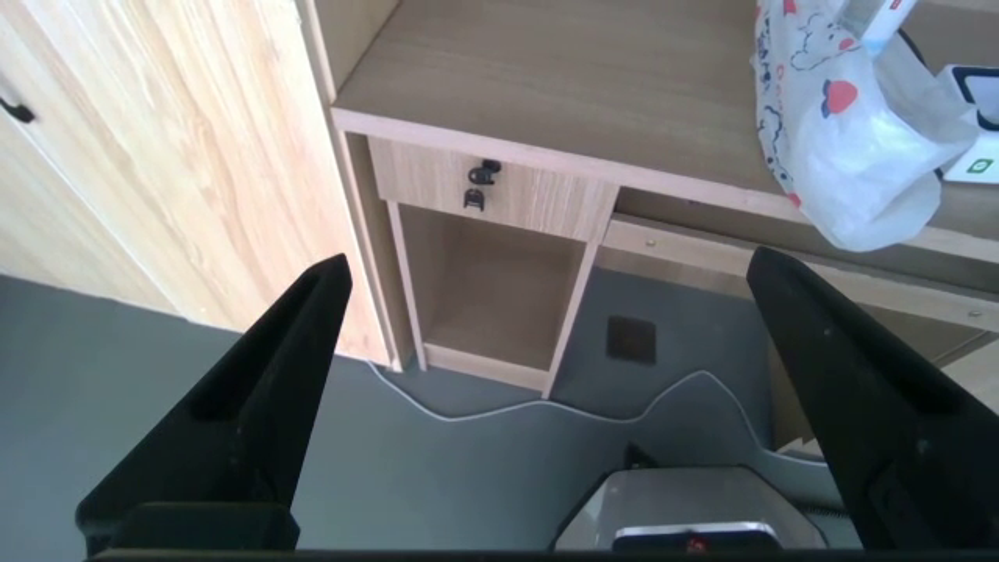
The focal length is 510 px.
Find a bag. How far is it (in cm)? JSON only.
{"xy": [862, 127], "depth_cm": 39.1}
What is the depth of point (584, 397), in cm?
109.6
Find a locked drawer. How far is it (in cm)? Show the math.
Position in the image: (470, 186)
Opposite edges: (375, 167), (610, 214)
Size in pixels = √((610 − 375)² + (214 − 167)²) = 240 px
True size ≈ 27.6 cm
Depth = focal length × true size ÷ size in pixels = 510 × 27.6 ÷ 240 = 58.6 cm
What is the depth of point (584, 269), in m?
0.702
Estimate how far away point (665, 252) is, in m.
0.617
